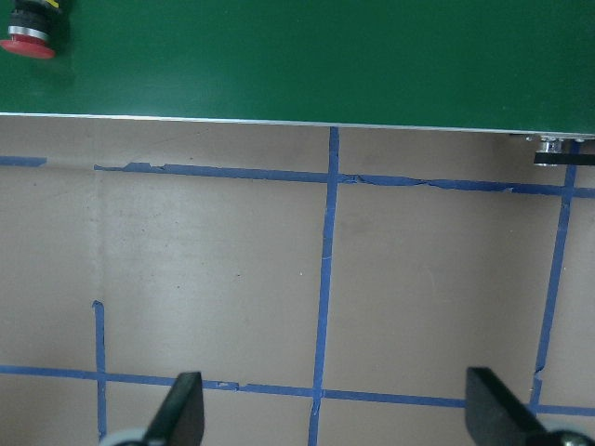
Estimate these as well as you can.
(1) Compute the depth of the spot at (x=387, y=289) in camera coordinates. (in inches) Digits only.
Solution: 18.1
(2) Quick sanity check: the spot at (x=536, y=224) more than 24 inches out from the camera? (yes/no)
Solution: No
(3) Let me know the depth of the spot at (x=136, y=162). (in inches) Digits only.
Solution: 17.7
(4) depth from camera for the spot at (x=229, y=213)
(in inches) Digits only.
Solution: 17.9
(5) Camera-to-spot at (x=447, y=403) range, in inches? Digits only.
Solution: 18.8
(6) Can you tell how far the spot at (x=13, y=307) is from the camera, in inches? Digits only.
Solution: 19.0
